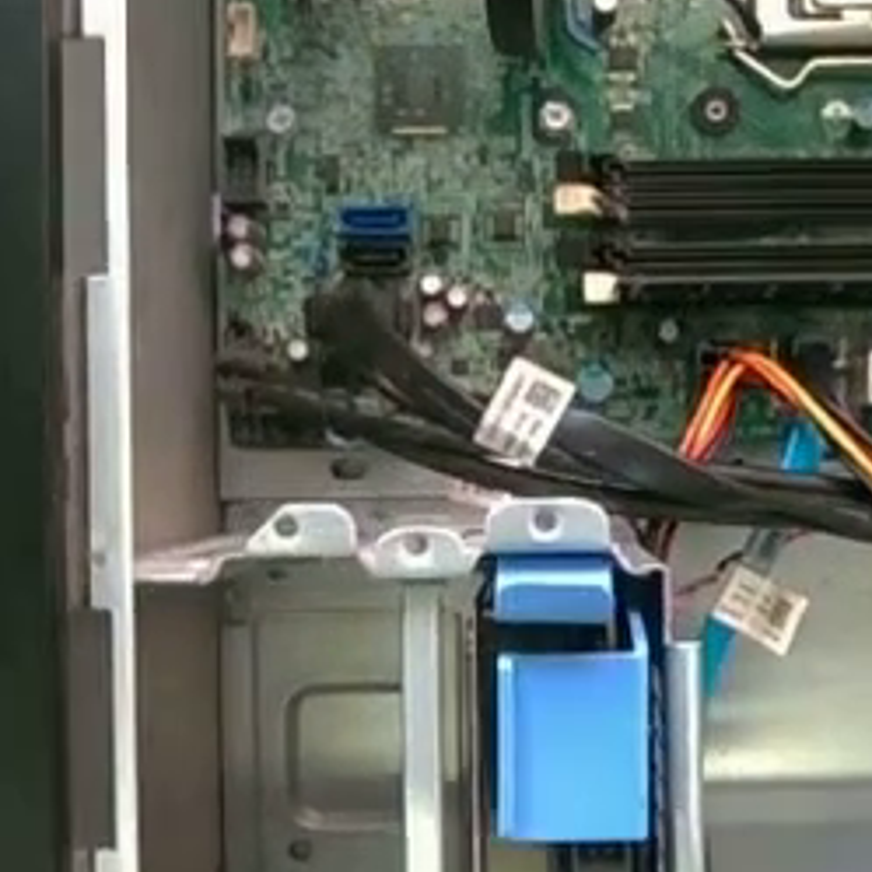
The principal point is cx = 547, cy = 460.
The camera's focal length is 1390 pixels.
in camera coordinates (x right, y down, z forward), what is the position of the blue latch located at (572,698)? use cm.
[0.4, 3.3, 19.3]
